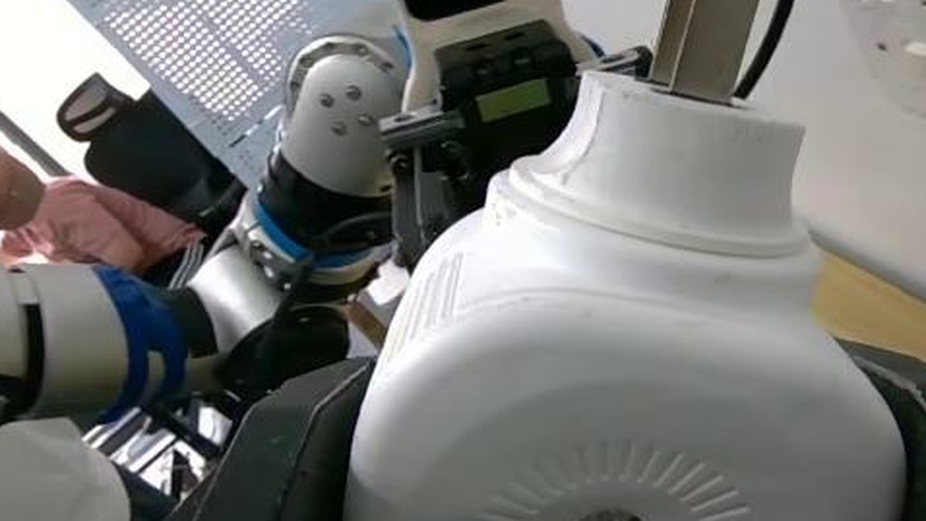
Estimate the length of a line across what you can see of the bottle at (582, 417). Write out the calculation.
Physical size ≈ 5.4 cm
Endpoints: (379, 368), (901, 494)
Size in pixels = sqrt((901 - 379)^2 + (494 - 368)^2) = 537 px
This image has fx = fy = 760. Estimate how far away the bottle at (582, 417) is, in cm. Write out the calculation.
Depth = focal length * physical size / size in pixels = 760 * 5.4 / 537 = 7.6 cm
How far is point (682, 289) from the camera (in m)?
0.073
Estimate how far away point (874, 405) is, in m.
0.074
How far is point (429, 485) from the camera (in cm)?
7.2
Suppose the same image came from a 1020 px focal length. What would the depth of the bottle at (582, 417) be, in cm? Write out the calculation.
Depth = focal length * physical size / size in pixels = 1020 * 5.4 / 537 = 10.3 cm
